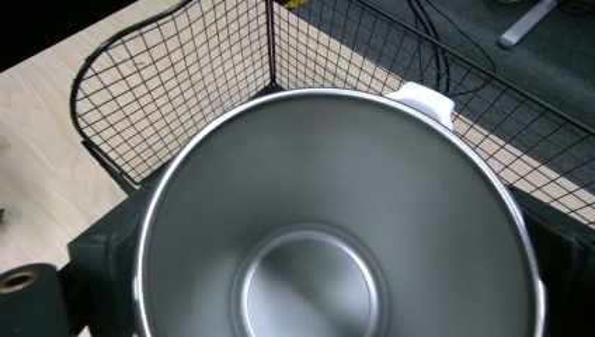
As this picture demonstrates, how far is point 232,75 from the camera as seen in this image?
0.398 m

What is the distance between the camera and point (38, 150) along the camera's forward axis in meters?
0.338

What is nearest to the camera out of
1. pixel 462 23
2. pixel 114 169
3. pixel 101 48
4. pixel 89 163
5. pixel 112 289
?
pixel 112 289

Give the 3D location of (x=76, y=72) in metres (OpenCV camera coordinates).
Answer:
(-0.284, -0.124, 0.390)

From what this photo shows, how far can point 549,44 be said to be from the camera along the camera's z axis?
135.9 centimetres

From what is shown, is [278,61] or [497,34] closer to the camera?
[278,61]

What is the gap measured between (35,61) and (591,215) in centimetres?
68.8

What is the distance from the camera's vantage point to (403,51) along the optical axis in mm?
1288

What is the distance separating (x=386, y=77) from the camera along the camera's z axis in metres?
0.398

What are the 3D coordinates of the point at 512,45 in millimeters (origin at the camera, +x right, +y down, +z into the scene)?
(946, -537, 1326)

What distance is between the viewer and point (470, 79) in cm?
120.4

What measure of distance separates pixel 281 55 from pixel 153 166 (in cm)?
22.1

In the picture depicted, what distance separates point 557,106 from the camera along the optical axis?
1.204 metres

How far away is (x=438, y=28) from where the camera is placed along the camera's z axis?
140.1cm

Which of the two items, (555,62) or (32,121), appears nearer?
(32,121)

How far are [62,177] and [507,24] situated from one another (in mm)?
1780

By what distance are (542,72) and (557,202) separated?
1303 millimetres

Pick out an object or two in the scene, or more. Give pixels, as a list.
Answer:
- cup (337,225)
